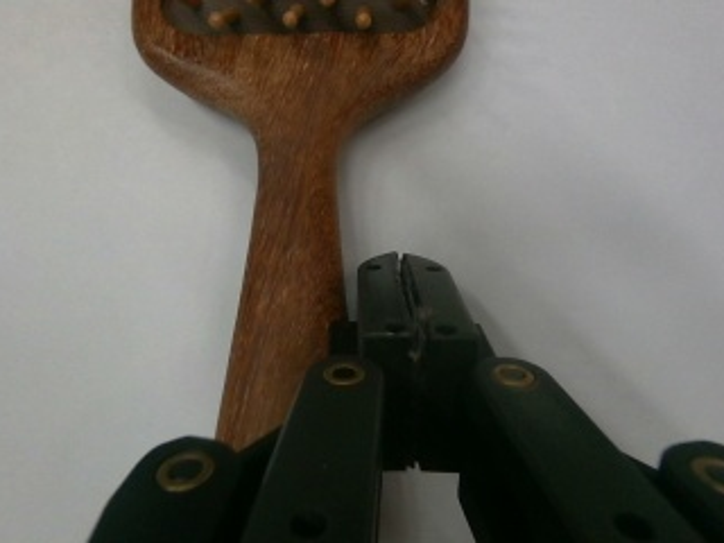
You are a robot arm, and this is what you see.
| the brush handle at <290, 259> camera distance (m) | 0.09 |
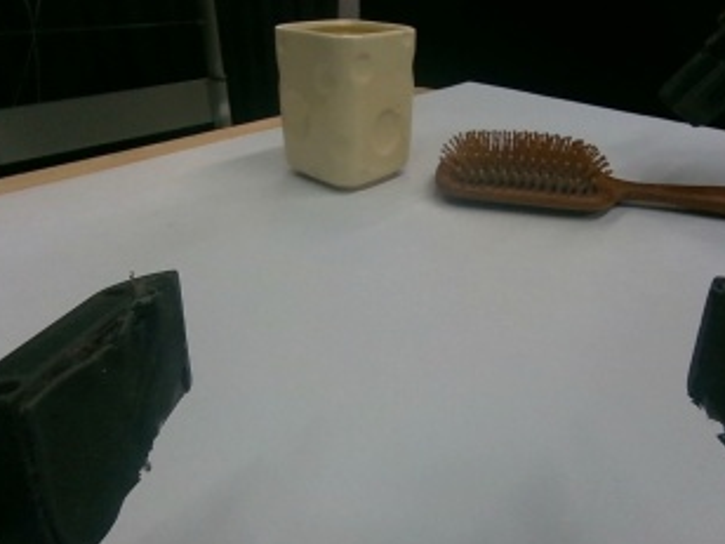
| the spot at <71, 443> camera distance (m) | 0.07 |
